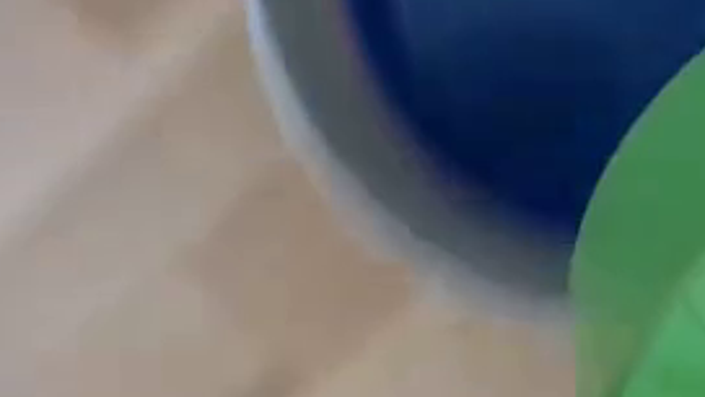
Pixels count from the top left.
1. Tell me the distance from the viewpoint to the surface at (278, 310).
21.9 cm
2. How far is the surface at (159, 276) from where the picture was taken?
21.5 cm
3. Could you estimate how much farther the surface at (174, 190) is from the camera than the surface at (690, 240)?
12.3 cm
